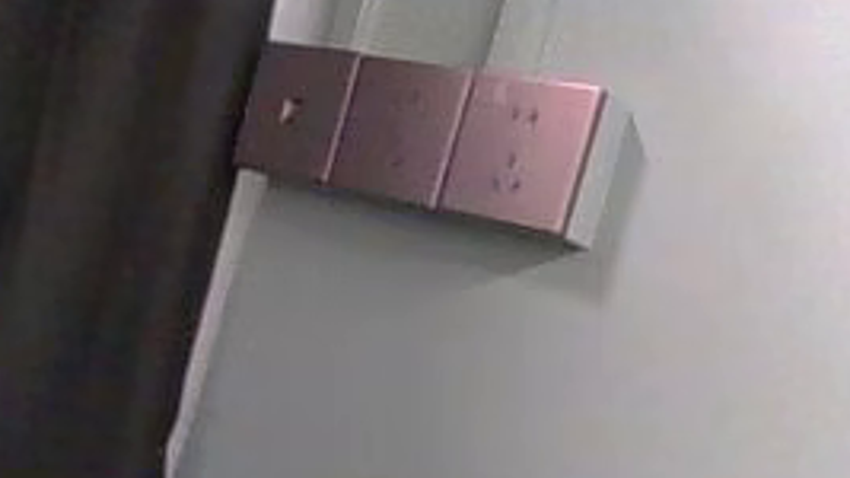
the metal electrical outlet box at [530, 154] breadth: 8 centimeters
